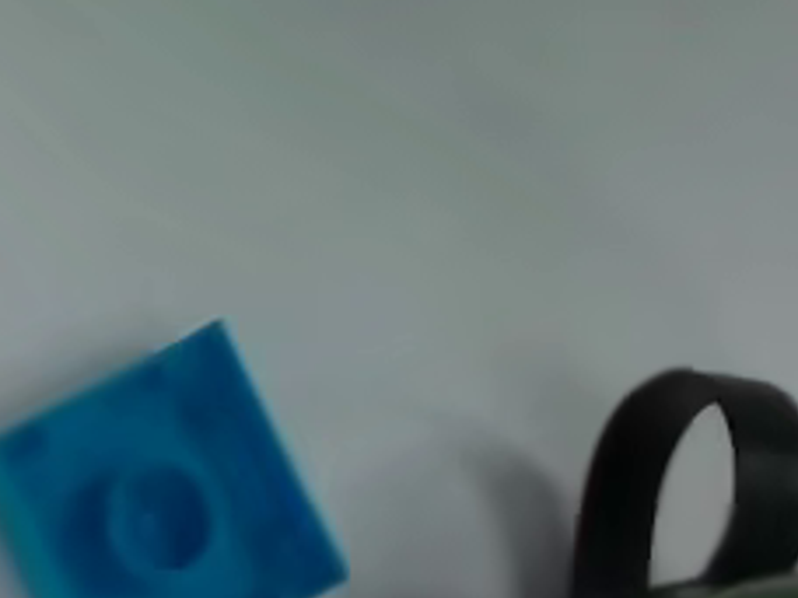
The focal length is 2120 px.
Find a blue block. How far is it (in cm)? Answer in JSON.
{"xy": [152, 508], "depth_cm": 23.3}
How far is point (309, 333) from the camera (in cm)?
25.6
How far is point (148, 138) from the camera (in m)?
0.257
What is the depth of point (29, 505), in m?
0.227
